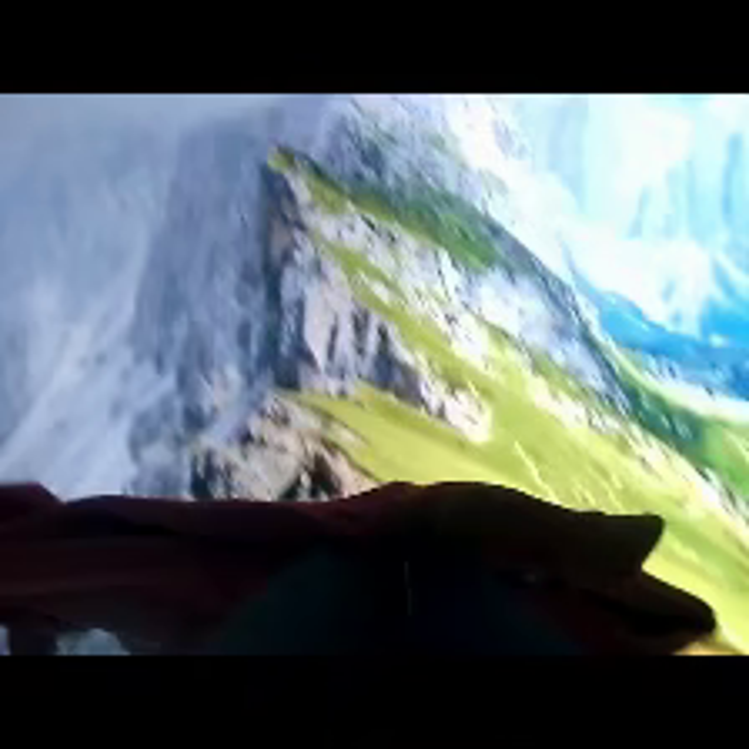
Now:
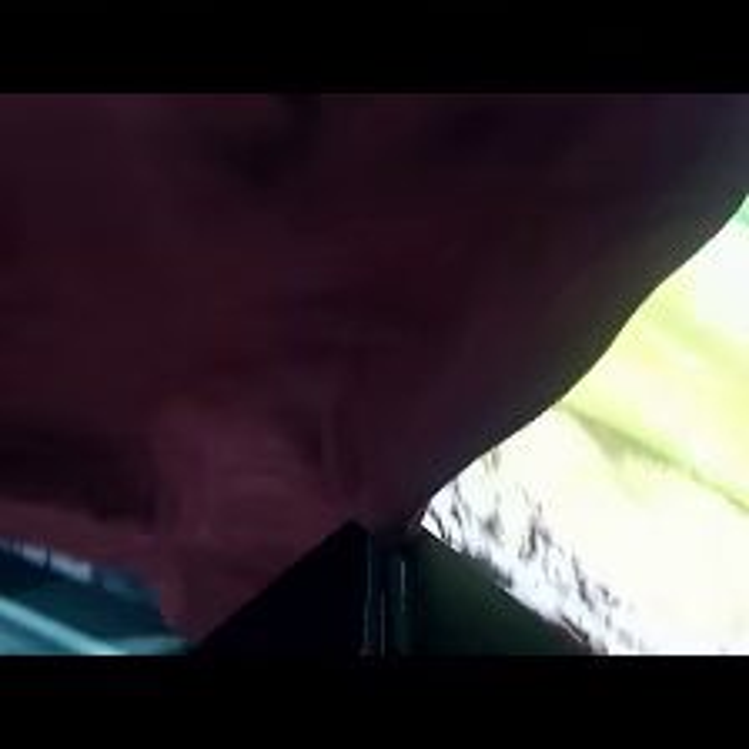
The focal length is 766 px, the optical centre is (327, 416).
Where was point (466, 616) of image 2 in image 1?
on the gripper
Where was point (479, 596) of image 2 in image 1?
on the gripper
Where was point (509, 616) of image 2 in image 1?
on the gripper
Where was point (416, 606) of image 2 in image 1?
on the gripper
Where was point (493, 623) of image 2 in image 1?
on the gripper
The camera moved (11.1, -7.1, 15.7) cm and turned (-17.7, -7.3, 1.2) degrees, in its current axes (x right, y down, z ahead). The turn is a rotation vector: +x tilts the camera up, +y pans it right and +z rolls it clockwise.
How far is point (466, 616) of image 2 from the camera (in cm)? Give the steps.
Match in image 1: it moves with the camera, so can't triangulate
Depth ≈ 11.1 cm
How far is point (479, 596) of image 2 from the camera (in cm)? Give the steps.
Match in image 1: it moves with the camera, so can't triangulate
Depth ≈ 11.9 cm
